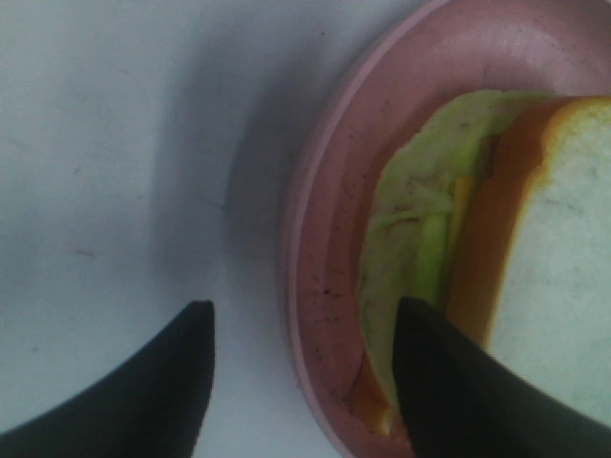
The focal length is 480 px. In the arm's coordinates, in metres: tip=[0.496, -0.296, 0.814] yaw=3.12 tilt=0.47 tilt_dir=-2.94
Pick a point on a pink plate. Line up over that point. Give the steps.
Pink plate: pixel (459, 47)
Going straight down, the gripper lands at: (231, 260)
Offset right in the picture: about 0.087 m
Offset up in the picture: about 0.075 m
Picture right, in the arm's axes = (cos(yaw), sin(yaw)) = (cos(3.12), sin(3.12)) = (-1.000, 0.022)
Picture up, in the arm's axes = (-sin(yaw), cos(yaw)) = (-0.022, -1.000)
Move = offset right * picture right + offset up * picture up = 0.087 * (-1.000, 0.022) + 0.075 * (-0.022, -1.000) = (-0.089, -0.073) m
New position = tip + move = (0.496, -0.296) + (-0.089, -0.073) = (0.407, -0.369) m
Length of the move = sqrt((-0.089)^2 + (-0.073)^2) = 0.115 m
Lined up already (within 0.02 m)? 0.115 >= 0.02, so no
